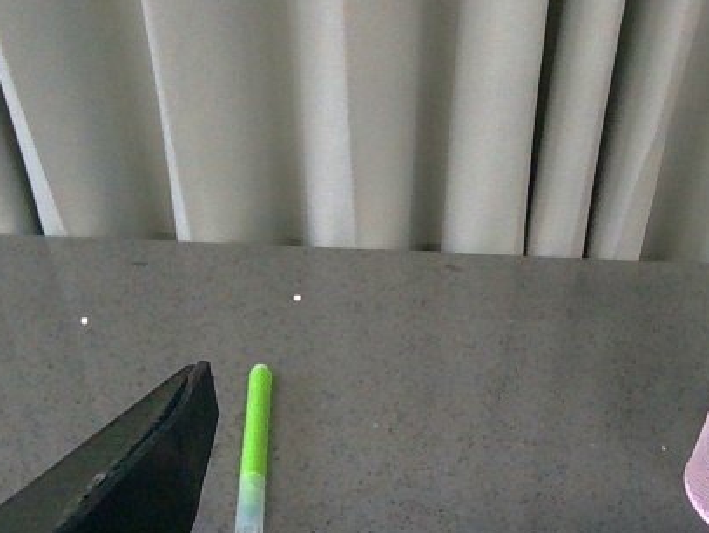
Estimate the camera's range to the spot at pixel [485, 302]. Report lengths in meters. 0.592 m.
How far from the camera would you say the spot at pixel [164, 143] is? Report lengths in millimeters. 620 mm.
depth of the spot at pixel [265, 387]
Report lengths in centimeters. 49.3 cm.
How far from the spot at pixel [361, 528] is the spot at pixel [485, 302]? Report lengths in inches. 9.7 in.
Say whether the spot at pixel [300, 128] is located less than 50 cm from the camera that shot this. No.
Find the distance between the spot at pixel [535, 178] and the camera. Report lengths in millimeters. 624 mm.
